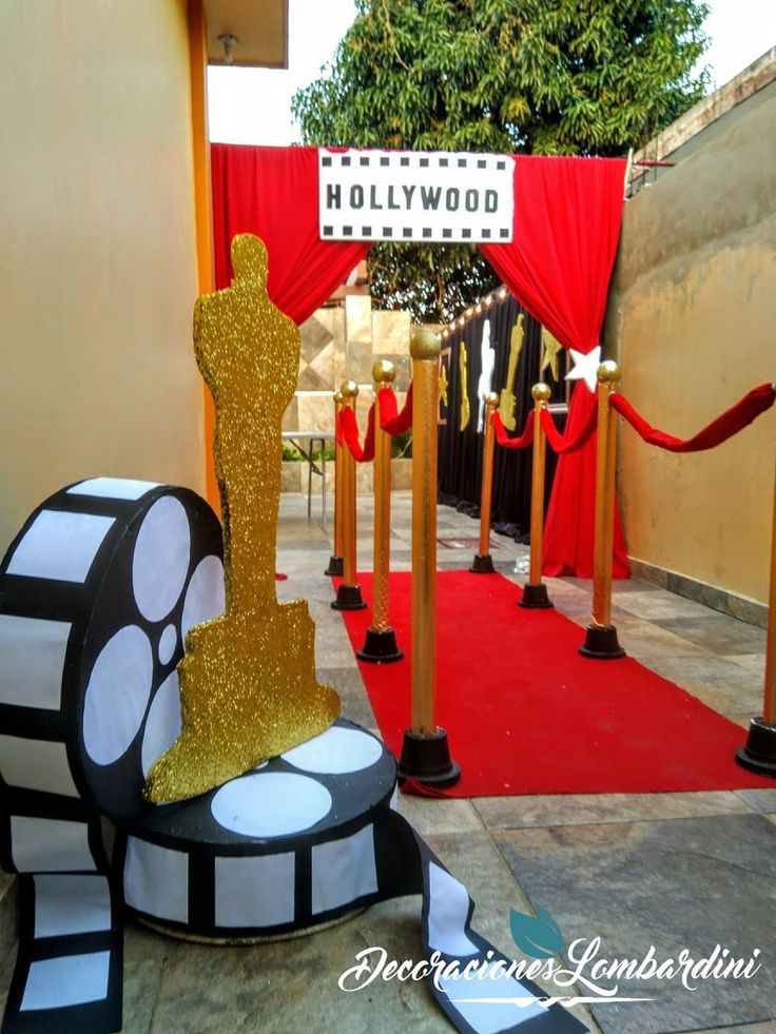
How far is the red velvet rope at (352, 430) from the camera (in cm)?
407.8
